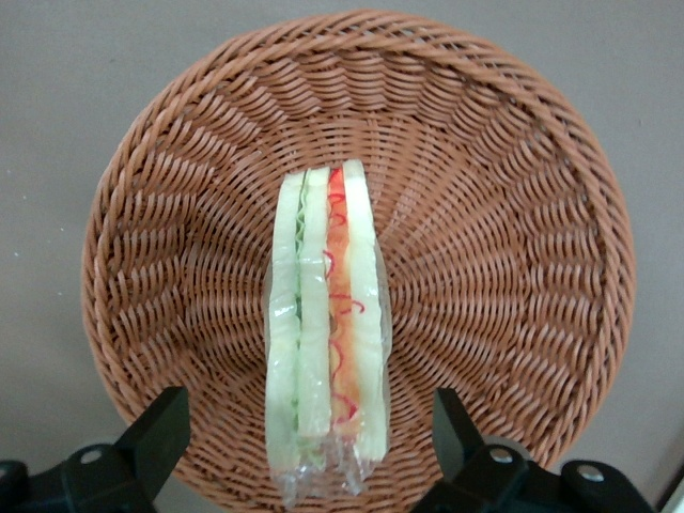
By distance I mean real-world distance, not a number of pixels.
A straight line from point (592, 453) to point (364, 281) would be 0.250 m long.
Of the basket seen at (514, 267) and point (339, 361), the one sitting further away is the basket seen at (514, 267).
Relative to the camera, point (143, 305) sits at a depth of 0.242 m.
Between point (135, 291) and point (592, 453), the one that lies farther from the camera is point (592, 453).
